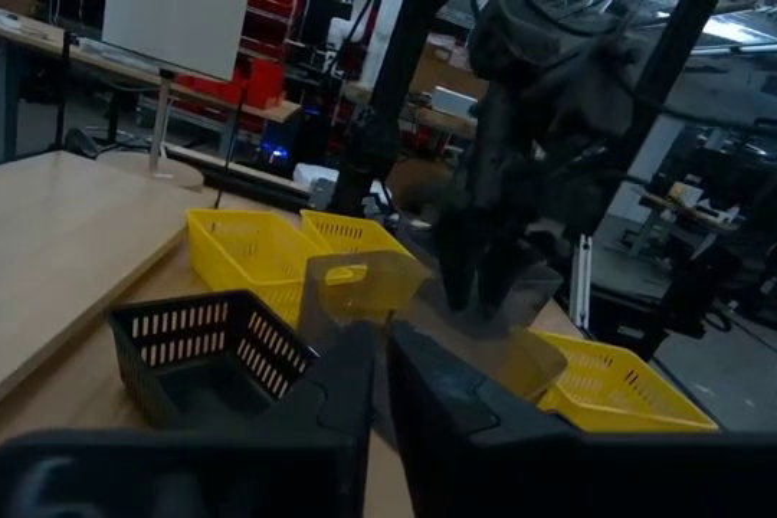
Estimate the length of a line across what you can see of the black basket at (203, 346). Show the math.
True span ≈ 8.9 cm
Edge pixels: (206, 294), (222, 413)
Apparent span = √((222 − 206)² + (413 − 294)²) = 120 px
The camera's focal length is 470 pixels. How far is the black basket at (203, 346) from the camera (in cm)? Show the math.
Distance = focal length × true span / apparent span = 470 × 8.9 / 120 = 34.9 cm
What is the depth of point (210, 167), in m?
0.798
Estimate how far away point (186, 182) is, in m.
0.661
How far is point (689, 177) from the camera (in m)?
3.584
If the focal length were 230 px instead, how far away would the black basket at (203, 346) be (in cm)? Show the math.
Distance = focal length × true span / apparent span = 230 × 8.9 / 120 = 17.1 cm
